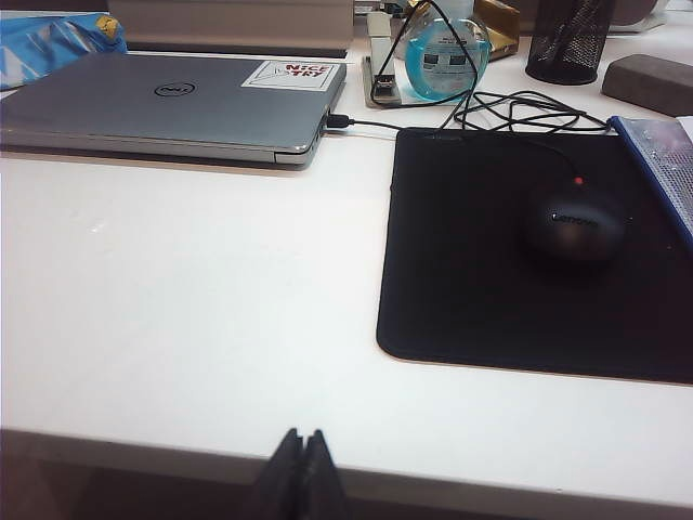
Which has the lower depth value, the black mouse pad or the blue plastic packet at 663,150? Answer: The black mouse pad
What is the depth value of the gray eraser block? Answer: Approx. 50.0 cm
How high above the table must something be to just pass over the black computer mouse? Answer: Approx. 3.4 cm
